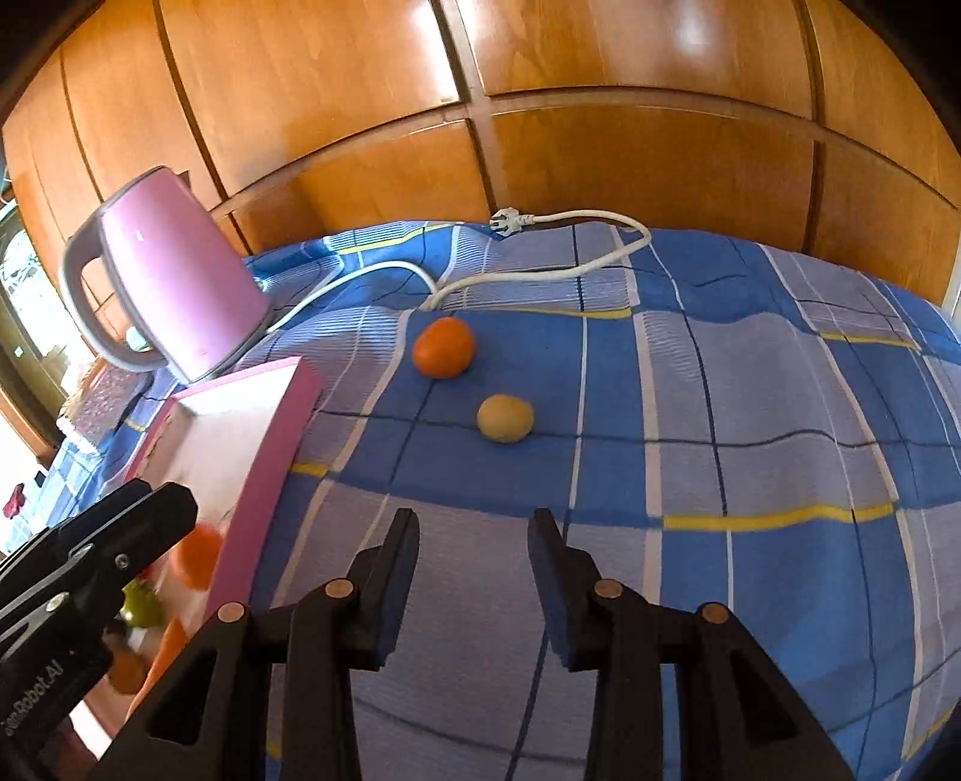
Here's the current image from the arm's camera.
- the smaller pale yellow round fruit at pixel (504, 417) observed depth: 19.1 cm
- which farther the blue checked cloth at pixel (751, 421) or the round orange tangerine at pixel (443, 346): The round orange tangerine
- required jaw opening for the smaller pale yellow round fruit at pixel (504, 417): 3.1 cm
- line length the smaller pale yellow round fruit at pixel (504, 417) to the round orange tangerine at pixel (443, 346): 6.6 cm
